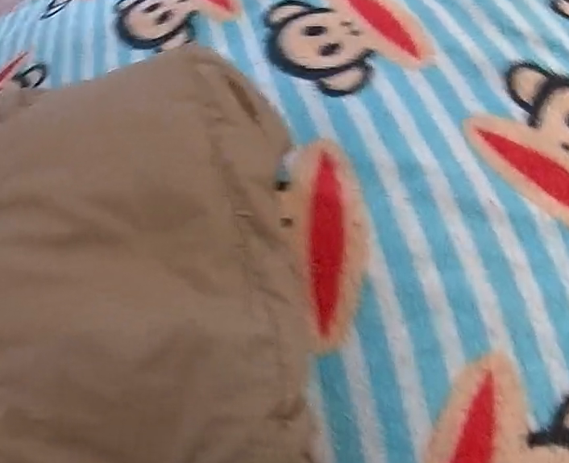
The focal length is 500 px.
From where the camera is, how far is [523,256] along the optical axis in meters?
0.15

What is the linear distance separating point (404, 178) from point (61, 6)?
0.985ft

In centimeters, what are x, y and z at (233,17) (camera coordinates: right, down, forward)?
(-2.5, -11.8, 25.0)

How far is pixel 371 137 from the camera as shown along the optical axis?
0.18 meters

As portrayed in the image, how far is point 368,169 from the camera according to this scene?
17.8cm

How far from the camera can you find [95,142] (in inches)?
5.97

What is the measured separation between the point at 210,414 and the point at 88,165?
8.7cm

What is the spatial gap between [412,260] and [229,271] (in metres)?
0.06

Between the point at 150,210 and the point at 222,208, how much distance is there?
0.068ft

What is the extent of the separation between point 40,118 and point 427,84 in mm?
150

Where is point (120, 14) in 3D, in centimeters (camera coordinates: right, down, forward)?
(-9.7, -14.2, 28.0)

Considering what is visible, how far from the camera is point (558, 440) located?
116 mm

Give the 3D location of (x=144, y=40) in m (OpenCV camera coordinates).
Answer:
(-0.075, -0.112, 0.259)

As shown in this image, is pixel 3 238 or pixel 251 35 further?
pixel 251 35

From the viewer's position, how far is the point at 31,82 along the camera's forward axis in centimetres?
27.2

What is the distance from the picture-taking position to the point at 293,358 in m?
0.12

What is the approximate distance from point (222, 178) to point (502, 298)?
0.09 metres

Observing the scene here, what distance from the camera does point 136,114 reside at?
0.511 feet

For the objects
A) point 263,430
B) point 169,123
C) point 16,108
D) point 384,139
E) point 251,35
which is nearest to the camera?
point 263,430

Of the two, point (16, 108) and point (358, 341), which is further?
point (16, 108)

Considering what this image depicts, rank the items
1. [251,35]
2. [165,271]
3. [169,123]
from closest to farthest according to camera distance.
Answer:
[165,271]
[169,123]
[251,35]

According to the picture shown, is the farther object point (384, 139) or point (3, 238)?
point (384, 139)

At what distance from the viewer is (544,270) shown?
0.466 ft
